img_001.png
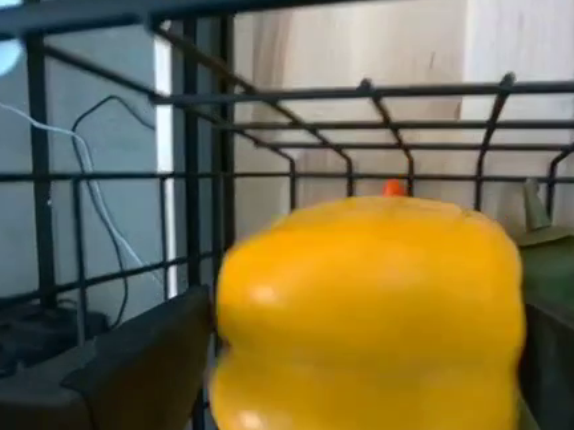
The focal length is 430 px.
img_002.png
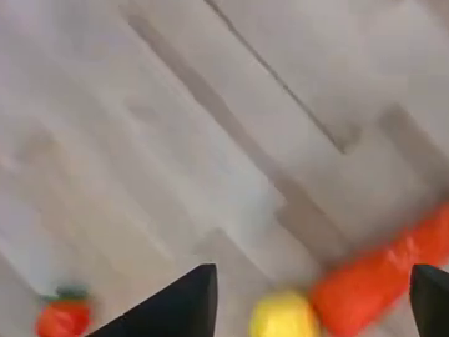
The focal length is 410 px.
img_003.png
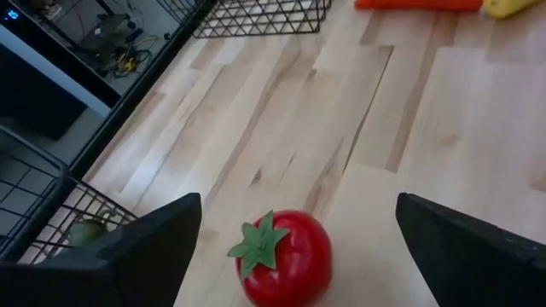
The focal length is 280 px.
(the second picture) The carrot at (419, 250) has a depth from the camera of 0.22 meters.
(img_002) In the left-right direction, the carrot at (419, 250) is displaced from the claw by 0.06 meters right.
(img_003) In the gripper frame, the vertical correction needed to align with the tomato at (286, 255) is 0.06 meters down.
